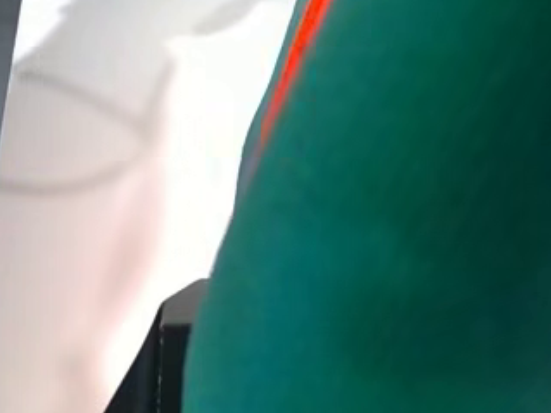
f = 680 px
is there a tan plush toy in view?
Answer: no, there's no plush toy to be seen.
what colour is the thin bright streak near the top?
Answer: bright orange-red
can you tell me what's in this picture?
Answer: a blurry close-up of a big teal-green object filling the right side, with a bright orange-red streak along its upper edge, a dark piece at the bottom and a pale, shadowy background on the left.
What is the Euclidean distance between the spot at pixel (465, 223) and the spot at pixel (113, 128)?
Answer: 24.9 centimeters
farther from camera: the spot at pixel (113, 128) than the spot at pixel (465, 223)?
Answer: yes
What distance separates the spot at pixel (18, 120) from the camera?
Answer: 29.6 centimeters
